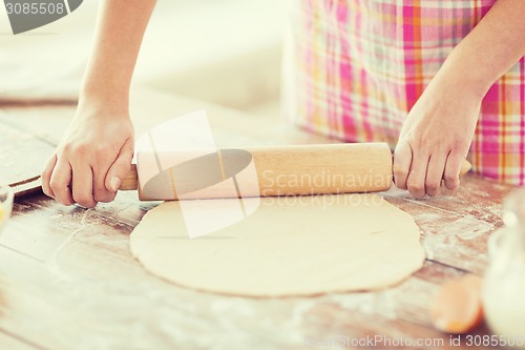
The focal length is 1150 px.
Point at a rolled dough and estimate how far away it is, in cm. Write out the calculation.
Pixel: (286, 247)
Endpoints: (132, 251), (418, 243)
Size in the image = sqrt((418 - 132)^2 + (251 - 243)^2) = 286 px
Physical size: about 26.0 cm
Distance = focal length * physical size / size in the image = 1150 * 26.0 / 286 = 104.5 cm
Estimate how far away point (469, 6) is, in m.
1.21
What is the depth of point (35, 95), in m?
1.46
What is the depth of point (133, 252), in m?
1.05
